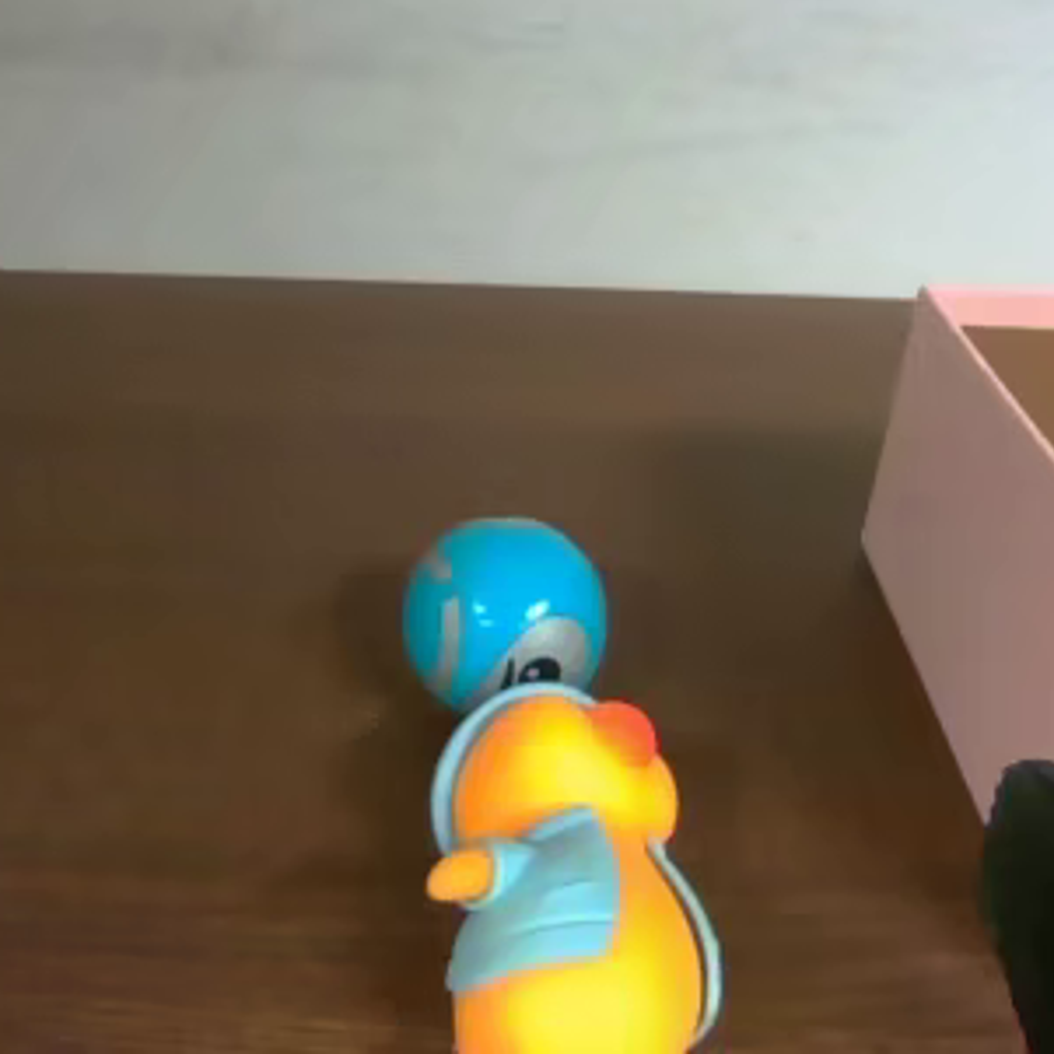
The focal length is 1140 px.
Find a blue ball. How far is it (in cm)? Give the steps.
Pixel: (502, 593)
Endpoints: (402, 627), (599, 591)
Apparent size = √((599 - 402)² + (627 - 591)²) = 200 px
True size ≈ 5.8 cm
Distance = focal length · true size / apparent size = 1140 · 5.8 / 200 = 33.1 cm
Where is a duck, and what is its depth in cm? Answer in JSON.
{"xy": [586, 961], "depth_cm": 22.2}
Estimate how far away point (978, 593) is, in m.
0.311
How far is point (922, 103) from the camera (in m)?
0.573
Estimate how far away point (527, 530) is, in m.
0.332
